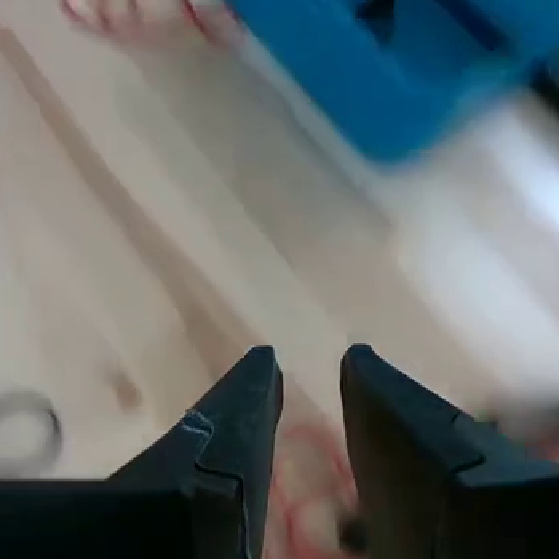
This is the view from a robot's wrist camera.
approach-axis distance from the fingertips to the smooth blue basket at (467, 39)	24.3 cm
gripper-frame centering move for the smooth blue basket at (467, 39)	Right: 10.8 cm, then up: 8.3 cm
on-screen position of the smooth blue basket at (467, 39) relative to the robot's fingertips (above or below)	Above
